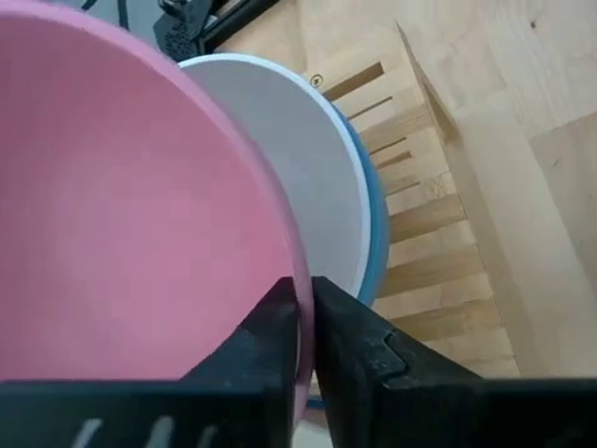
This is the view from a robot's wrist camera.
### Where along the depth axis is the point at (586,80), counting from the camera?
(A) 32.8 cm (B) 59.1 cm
(A) 32.8 cm

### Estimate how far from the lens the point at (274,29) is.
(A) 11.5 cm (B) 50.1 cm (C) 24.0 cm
(B) 50.1 cm

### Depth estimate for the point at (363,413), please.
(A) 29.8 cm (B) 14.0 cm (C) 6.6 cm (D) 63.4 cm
(C) 6.6 cm

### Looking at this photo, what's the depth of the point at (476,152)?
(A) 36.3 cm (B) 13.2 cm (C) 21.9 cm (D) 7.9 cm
(A) 36.3 cm

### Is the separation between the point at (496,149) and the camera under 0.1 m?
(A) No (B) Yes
(A) No

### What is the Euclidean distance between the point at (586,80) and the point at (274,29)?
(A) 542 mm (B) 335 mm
(B) 335 mm

